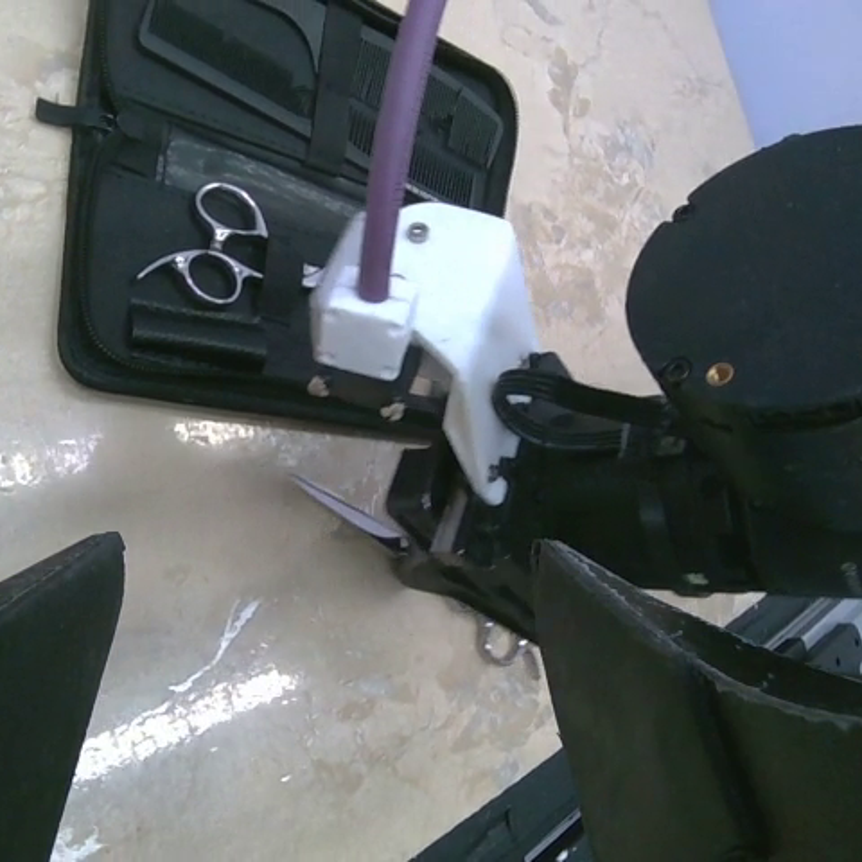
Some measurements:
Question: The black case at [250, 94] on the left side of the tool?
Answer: Yes.

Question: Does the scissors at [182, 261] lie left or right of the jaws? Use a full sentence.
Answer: Relative to the end effector, the scissors at [182, 261] falls on the left.

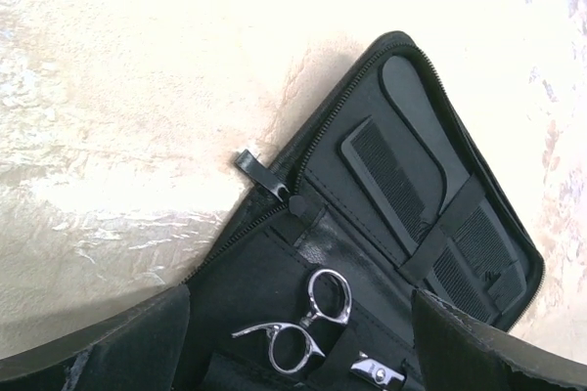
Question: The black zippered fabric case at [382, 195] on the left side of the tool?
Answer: No.

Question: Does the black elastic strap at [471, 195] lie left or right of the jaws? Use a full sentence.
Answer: Relative to the end effector, the black elastic strap at [471, 195] falls on the right.

